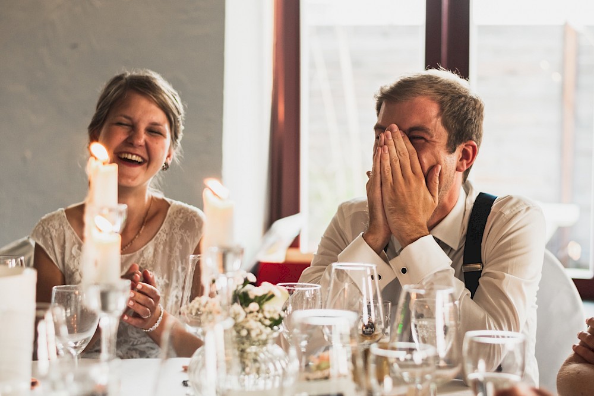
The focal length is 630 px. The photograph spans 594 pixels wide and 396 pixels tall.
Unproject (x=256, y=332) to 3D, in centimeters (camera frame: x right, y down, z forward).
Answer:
(-6, 20, 95)

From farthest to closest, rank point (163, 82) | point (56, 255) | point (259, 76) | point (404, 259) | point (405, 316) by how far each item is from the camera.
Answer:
1. point (259, 76)
2. point (163, 82)
3. point (56, 255)
4. point (404, 259)
5. point (405, 316)

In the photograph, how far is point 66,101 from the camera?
2.97 m

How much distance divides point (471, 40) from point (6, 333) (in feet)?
8.92

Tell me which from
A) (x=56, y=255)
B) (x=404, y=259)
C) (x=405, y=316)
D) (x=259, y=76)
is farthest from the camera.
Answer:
(x=259, y=76)

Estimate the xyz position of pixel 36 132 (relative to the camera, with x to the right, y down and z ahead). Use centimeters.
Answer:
(-124, -31, 300)

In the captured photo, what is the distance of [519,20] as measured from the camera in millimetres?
3049

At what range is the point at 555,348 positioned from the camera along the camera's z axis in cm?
175

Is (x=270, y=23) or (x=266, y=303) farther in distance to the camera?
(x=270, y=23)

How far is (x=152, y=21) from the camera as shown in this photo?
2.91 m

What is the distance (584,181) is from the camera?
9.84 ft

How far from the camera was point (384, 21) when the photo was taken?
10.6ft

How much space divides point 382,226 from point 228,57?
139cm

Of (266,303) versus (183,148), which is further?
(183,148)

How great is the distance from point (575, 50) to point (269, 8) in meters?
1.50

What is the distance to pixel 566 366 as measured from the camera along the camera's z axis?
1.51m

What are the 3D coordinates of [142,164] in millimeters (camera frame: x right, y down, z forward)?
(-553, -122, 2262)

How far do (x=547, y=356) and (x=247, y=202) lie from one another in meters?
1.59

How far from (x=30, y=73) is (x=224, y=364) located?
2.54 meters

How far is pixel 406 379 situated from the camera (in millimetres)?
811

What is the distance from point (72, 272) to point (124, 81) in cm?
75

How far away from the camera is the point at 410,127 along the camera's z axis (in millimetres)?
1890

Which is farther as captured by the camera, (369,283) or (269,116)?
(269,116)
